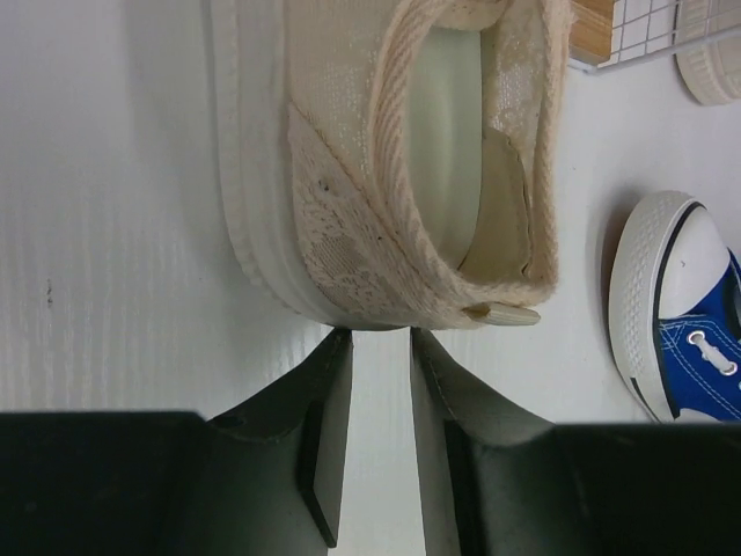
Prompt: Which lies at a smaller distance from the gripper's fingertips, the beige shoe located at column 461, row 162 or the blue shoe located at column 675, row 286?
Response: beige shoe

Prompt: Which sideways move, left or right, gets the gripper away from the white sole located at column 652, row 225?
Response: left

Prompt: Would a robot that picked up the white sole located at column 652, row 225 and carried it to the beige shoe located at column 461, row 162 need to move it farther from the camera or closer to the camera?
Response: closer

